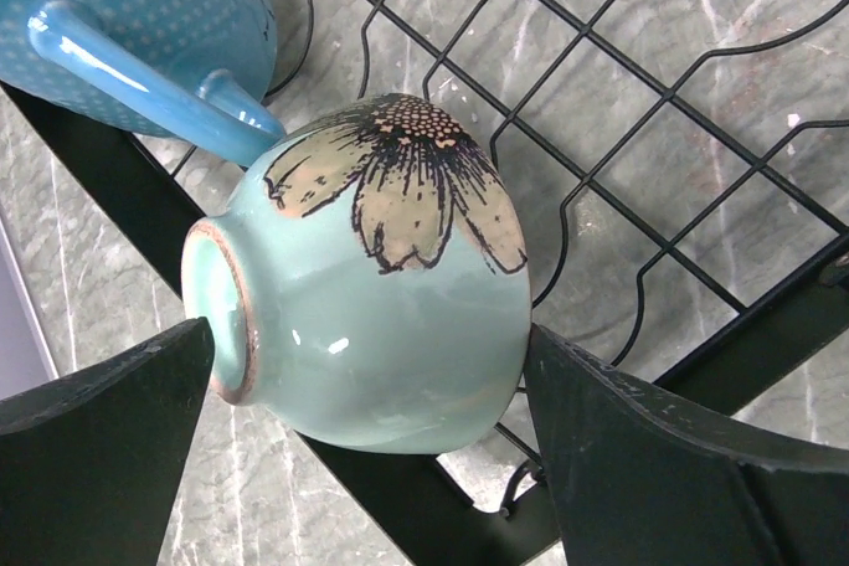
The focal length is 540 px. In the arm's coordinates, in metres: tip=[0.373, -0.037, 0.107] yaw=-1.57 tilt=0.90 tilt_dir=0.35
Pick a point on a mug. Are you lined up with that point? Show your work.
Mug: at (355, 268)
Where the gripper would land, going straight down: (366, 334)
Gap right in the picture: about 0.008 m (measured parallel to the ground, though from here the point appears left of the landing spot)
Gap up in the picture: about 0.020 m
Picture right, in the arm's axes = (cos(yaw), sin(yaw)) = (cos(-1.57), sin(-1.57)) = (0.001, -1.000)
Picture up, in the arm's axes = (-sin(yaw), cos(yaw)) = (1.000, 0.001)
Move = gap right * picture right + gap up * picture up = 0.008 * (0.001, -1.000) + 0.020 * (1.000, 0.001) = (0.020, -0.008) m
New position = tip + move = (0.373, -0.037) + (0.020, -0.008) = (0.393, -0.045) m
Distance to move = sqrt(0.020^2 + (-0.008)^2) = 0.022 m
Lined up (within 0.02 m)? 0.022 >= 0.02, so no
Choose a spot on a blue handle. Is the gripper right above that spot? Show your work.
Blue handle: at (230, 125)
Where the gripper would land, going straight down: (366, 334)
Gap right in the picture: about -0.056 m
Gap up in the picture: about 0.063 m
Picture right, in the arm's axes = (cos(yaw), sin(yaw)) = (cos(-1.57), sin(-1.57)) = (0.001, -1.000)
Picture up, in the arm's axes = (-sin(yaw), cos(yaw)) = (1.000, 0.001)
Move = gap right * picture right + gap up * picture up = -0.056 * (0.001, -1.000) + 0.063 * (1.000, 0.001) = (0.063, 0.056) m
New position = tip + move = (0.373, -0.037) + (0.063, 0.056) = (0.436, 0.019) m
Distance to move = sqrt(0.063^2 + 0.056^2) = 0.084 m
Lined up (within 0.02 m)? 0.084 >= 0.02, so no
